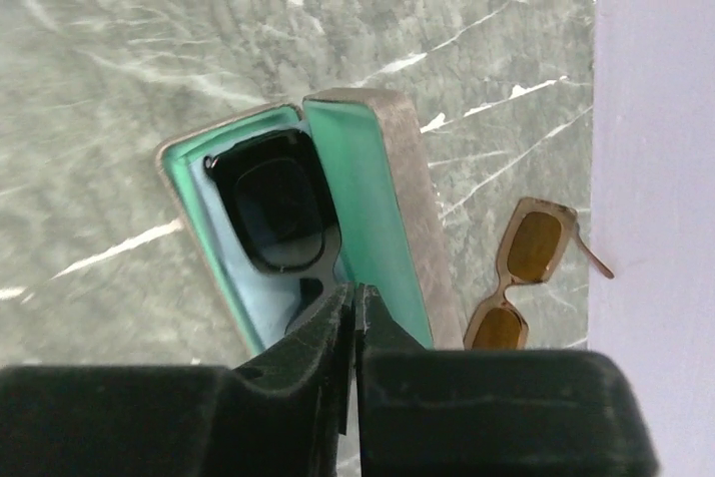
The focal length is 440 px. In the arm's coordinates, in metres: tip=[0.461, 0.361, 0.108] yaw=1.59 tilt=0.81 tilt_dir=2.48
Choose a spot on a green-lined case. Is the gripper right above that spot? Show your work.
Green-lined case: pixel (359, 120)
Spot straight below the gripper: (289, 250)
Offset right in the image ≈ 0.012 m
Offset up in the image ≈ 0.057 m
Image right, in the arm's axes = (cos(yaw), sin(yaw)) = (cos(1.59), sin(1.59)) = (-0.019, 1.000)
Image up, in the arm's axes = (-sin(yaw), cos(yaw)) = (-1.000, -0.019)
Move = offset right · image right + offset up · image up = 0.012 · (-0.019, 1.000) + 0.057 · (-1.000, -0.019) = (-0.057, 0.011) m
Target = tip + move = (0.461, 0.361) + (-0.057, 0.011) = (0.404, 0.372) m
Length of the move = √((-0.057)² + 0.011²) = 0.058 m
Lined up (within 0.02 m)? 0.058 ≥ 0.02, so no
